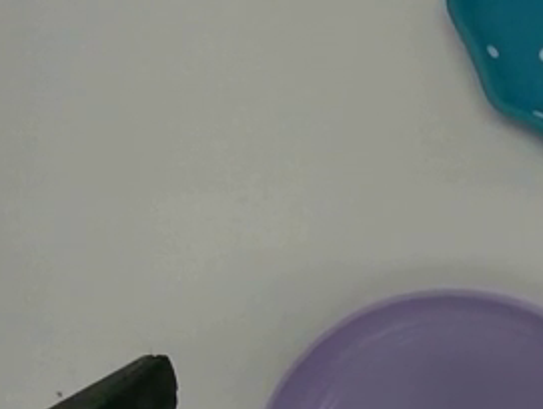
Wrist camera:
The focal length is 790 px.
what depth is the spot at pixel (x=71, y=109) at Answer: Somewhere near 482 millimeters.
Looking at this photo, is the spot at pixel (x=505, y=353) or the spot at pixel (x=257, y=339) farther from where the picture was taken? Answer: The spot at pixel (x=257, y=339) is deeper.
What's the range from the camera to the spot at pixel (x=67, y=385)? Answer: Somewhere near 460 millimeters.
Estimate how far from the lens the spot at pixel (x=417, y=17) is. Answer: Looks like 391 millimeters.
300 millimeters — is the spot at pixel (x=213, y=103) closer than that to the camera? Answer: No
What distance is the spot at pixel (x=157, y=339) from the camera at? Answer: The spot at pixel (x=157, y=339) sits about 436 millimeters away.
